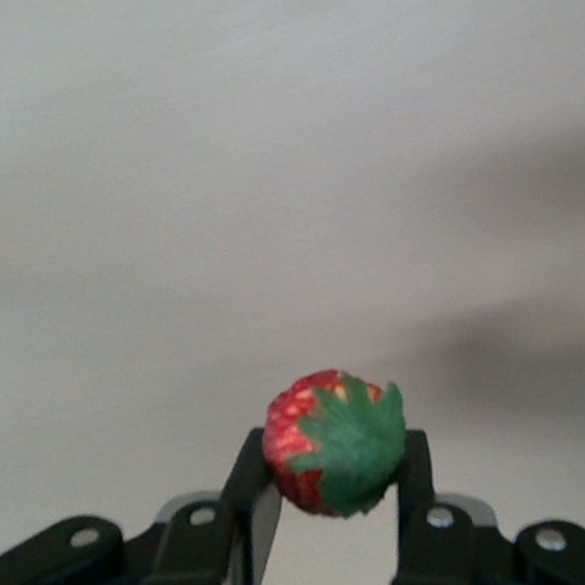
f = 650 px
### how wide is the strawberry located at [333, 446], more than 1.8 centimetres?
yes

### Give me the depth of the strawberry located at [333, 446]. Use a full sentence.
The depth of the strawberry located at [333, 446] is 135 millimetres.

